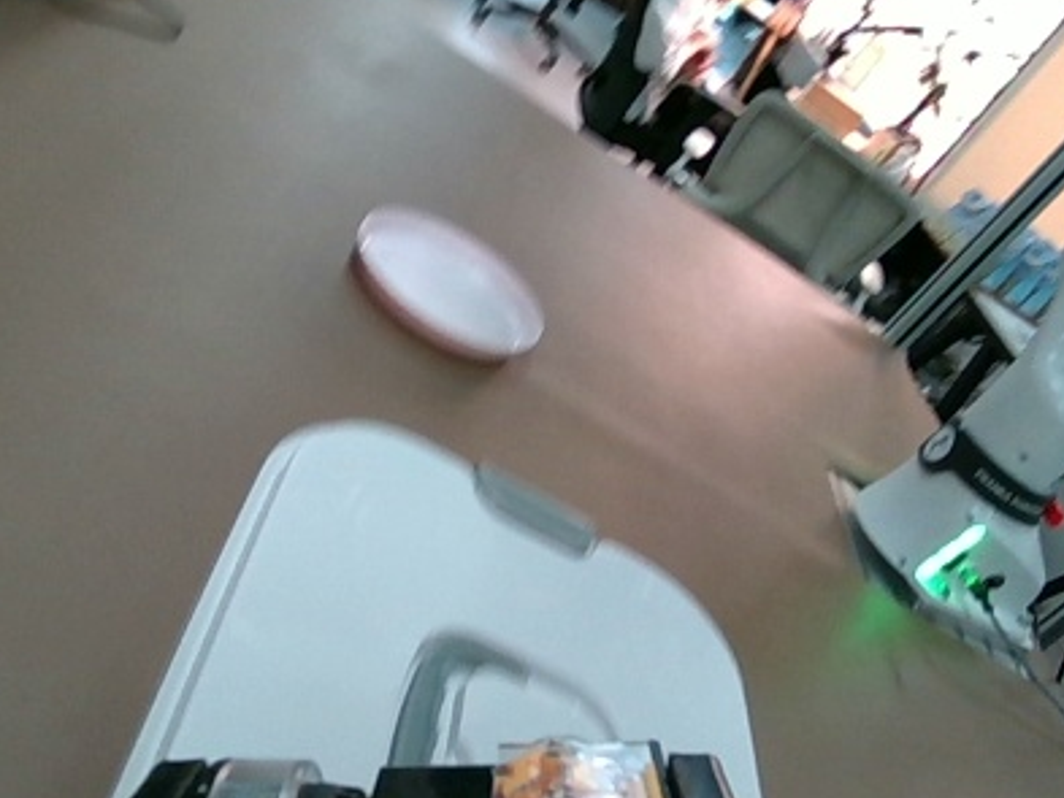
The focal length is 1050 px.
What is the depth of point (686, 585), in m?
0.830
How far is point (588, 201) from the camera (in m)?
1.425
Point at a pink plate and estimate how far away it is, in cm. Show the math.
Pixel: (431, 277)
Opposite edges: (360, 224), (532, 347)
Span in the image = sqrt((532 - 360)**2 + (347 - 224)**2) = 211 px
Actual span ~ 18.7 cm
Distance = focal length * actual span / span in the image = 1050 * 18.7 / 211 = 93.1 cm
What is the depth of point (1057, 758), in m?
0.968
